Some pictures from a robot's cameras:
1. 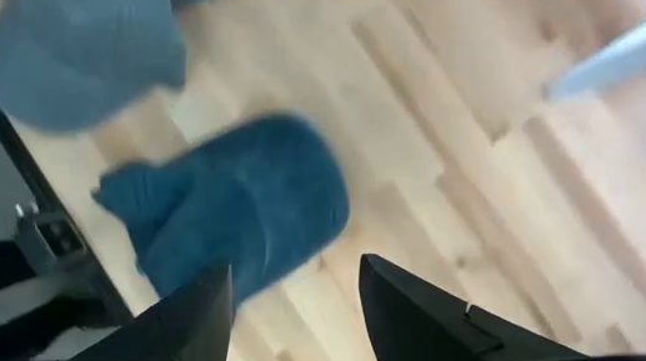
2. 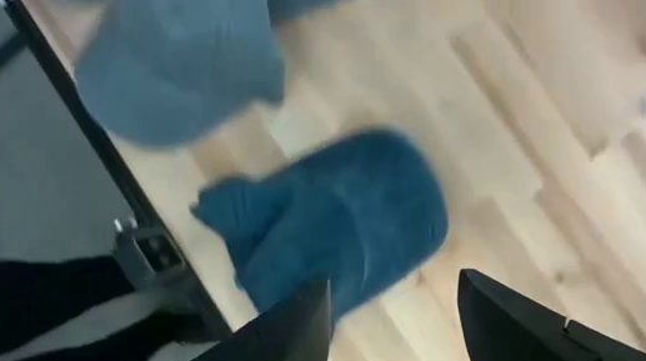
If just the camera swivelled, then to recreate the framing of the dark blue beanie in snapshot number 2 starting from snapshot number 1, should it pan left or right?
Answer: left
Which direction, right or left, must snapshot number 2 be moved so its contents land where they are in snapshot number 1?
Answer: left
